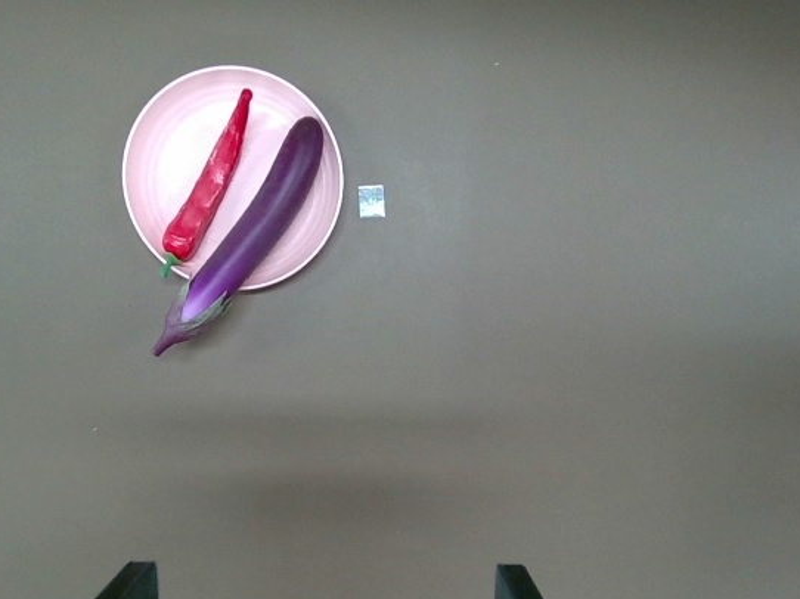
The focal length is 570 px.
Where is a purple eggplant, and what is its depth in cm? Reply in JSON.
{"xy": [251, 222], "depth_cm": 50.2}
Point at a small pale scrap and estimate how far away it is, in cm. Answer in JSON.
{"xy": [372, 199], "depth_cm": 54.7}
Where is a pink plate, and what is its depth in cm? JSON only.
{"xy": [154, 164], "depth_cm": 52.4}
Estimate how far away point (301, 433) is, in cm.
56.9
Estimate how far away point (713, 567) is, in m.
0.607
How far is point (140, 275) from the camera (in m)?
0.544
